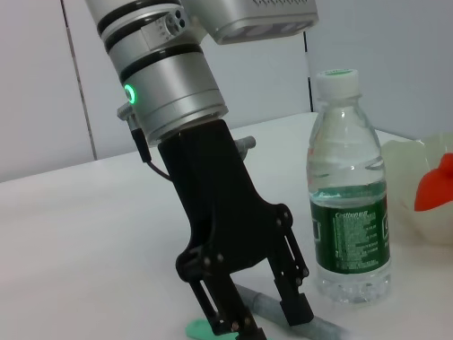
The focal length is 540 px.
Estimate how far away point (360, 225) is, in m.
0.407
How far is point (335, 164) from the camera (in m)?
0.402
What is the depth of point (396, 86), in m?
0.834
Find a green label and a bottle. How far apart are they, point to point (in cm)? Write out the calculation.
Green label: at (352, 236), depth ≈ 40.9 cm
Bottle: at (345, 167), depth ≈ 40.0 cm
Offset in the image plane ≈ 5.3 cm
Depth offset = 40.9 − 40.0 = 0.9 cm
Distance = √(offset in the image plane² + depth offset²) = √(5.3² + 0.9²) = 5.4 cm
